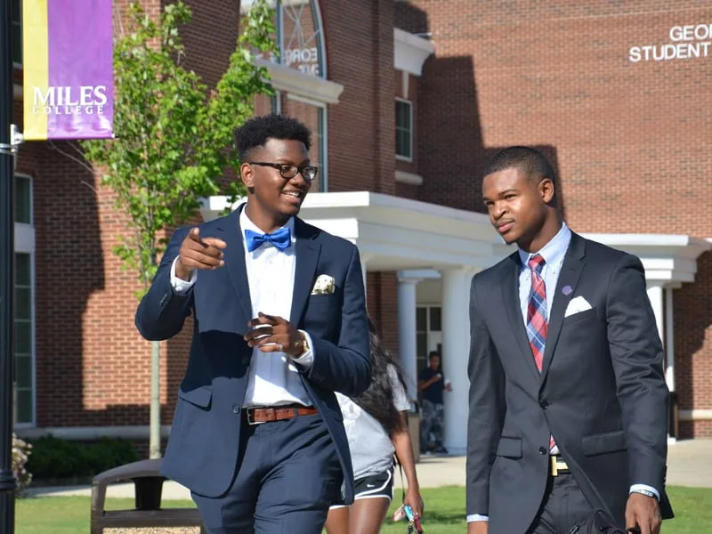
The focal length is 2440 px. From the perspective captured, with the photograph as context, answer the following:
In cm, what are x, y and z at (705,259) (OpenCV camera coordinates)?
(810, -18, 5658)

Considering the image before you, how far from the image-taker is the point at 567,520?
8.29 meters

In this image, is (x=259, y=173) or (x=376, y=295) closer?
(x=259, y=173)

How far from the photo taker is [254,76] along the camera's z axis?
31876 millimetres

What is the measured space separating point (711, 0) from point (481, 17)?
5696mm

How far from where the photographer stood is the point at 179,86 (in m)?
31.2

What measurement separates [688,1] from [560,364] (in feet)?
162

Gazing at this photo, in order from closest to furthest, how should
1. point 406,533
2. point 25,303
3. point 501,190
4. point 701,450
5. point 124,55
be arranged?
point 501,190 → point 406,533 → point 124,55 → point 25,303 → point 701,450

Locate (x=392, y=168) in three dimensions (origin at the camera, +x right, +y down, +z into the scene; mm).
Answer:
(787, -2097, 52014)

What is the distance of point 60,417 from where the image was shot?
1551 inches

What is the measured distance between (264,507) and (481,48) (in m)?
51.0

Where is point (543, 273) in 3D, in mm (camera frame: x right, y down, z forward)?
(673, 24, 8759)

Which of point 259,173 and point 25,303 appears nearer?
point 259,173

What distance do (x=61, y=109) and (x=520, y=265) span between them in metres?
4.81

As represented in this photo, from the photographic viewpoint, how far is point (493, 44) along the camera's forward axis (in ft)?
194

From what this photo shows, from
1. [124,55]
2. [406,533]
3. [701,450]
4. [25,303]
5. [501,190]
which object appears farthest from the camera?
[701,450]

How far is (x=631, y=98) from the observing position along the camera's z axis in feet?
188

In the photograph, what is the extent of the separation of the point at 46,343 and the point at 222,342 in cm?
3118

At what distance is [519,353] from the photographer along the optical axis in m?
8.54

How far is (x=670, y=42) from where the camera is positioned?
57.0m

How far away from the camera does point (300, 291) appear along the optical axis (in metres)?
8.77

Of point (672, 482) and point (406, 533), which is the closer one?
point (406, 533)

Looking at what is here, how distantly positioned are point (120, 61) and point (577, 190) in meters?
27.5
